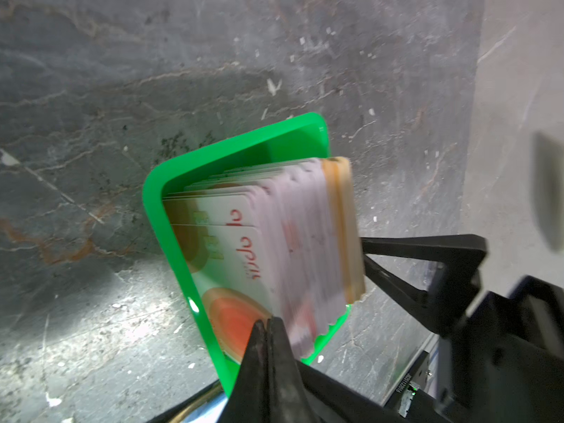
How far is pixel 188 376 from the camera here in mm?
139

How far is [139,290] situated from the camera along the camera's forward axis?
0.371 ft

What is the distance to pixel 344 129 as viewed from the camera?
0.677 feet

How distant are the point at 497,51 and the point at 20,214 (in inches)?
27.94

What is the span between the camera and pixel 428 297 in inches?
6.51

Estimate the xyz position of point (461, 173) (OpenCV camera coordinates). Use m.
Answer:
(0.351, -0.071, 0.485)

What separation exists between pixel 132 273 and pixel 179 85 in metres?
0.088

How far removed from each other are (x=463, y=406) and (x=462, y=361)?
22 mm

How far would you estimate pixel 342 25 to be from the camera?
0.606 feet

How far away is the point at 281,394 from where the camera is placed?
6.3cm

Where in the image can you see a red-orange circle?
[235,318]

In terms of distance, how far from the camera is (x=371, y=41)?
8.46 inches

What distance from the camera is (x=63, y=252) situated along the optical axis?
9.2 cm

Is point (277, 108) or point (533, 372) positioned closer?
point (533, 372)

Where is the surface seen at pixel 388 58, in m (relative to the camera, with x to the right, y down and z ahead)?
(0.107, -0.145, 0.239)

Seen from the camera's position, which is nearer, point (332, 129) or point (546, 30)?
point (332, 129)

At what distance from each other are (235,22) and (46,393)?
18.5cm

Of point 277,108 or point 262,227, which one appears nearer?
point 262,227
